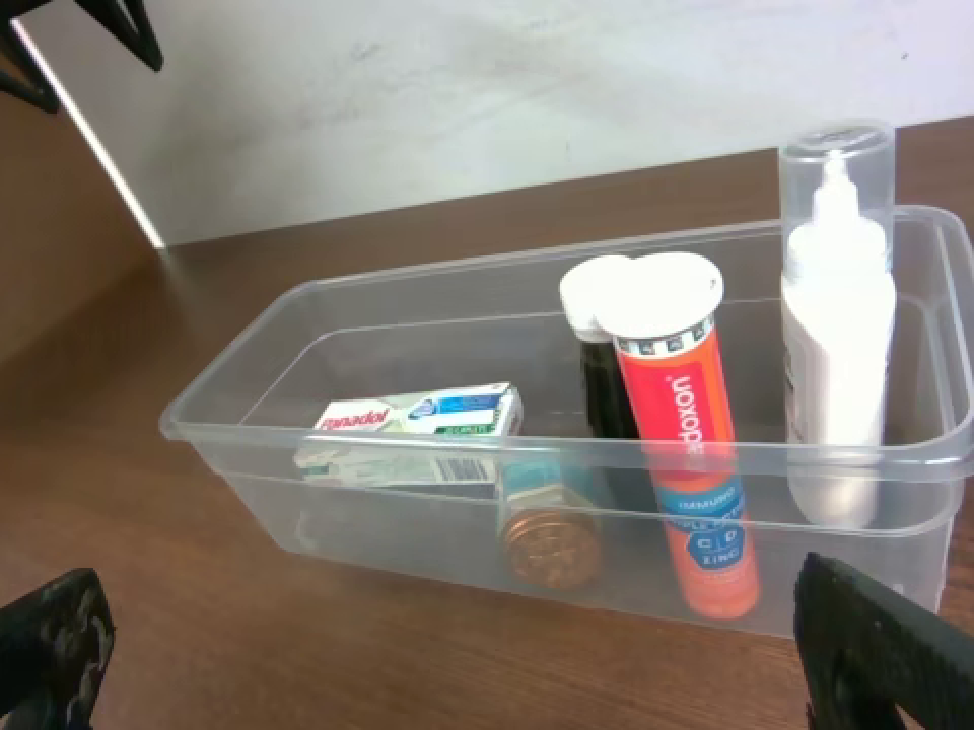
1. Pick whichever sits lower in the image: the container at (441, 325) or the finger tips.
the finger tips
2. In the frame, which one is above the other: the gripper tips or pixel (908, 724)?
the gripper tips
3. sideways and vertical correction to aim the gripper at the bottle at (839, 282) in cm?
right 13, then up 1
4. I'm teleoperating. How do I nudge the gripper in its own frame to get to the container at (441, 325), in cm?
right 1, then down 6, then forward 27
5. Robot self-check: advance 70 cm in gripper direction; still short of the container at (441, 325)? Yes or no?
no
